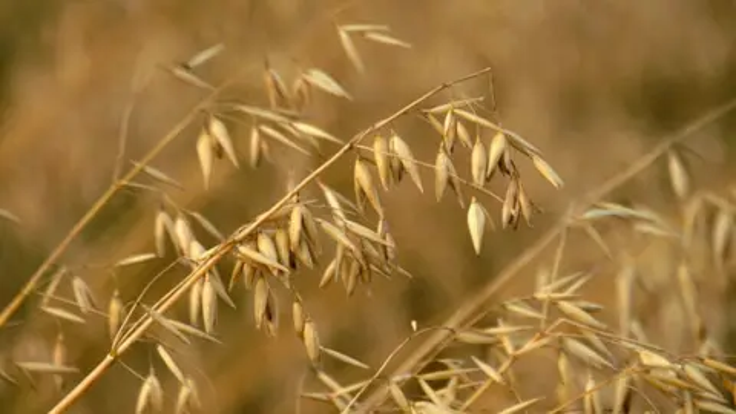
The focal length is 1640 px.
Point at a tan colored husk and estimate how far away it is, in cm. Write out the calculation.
Location: (209, 304)
Edges: (209, 275), (209, 333)
Size in pixels = 333 − 275 = 58 px
Real size ≈ 2.1 cm
Distance = focal length × real size ÷ size in pixels = 1640 × 2.1 ÷ 58 = 59.4 cm
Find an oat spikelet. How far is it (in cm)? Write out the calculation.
Location: (206, 155)
Edges: (203, 129), (207, 187)
Size in pixels = √((207 − 203)² + (187 − 129)²) = 58 px
Real size ≈ 2.3 cm
Distance = focal length × real size ÷ size in pixels = 1640 × 2.3 ÷ 58 = 65.0 cm
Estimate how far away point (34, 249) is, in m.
0.837
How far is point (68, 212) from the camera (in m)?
0.850
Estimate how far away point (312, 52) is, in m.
0.870
